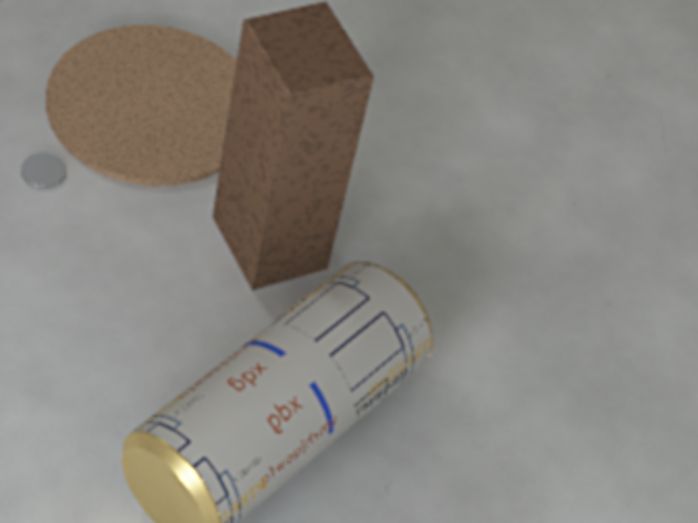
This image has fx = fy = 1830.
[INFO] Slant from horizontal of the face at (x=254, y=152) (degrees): 90
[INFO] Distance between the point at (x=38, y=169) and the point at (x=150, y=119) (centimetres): 5.9
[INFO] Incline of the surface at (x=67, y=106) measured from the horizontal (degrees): 0
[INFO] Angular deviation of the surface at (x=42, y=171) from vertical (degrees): 90
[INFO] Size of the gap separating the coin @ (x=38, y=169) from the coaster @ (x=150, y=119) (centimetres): 0.7
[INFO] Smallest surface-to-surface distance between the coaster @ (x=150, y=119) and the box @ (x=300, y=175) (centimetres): 2.2
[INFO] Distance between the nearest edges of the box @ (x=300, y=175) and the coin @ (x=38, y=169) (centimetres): 6.8
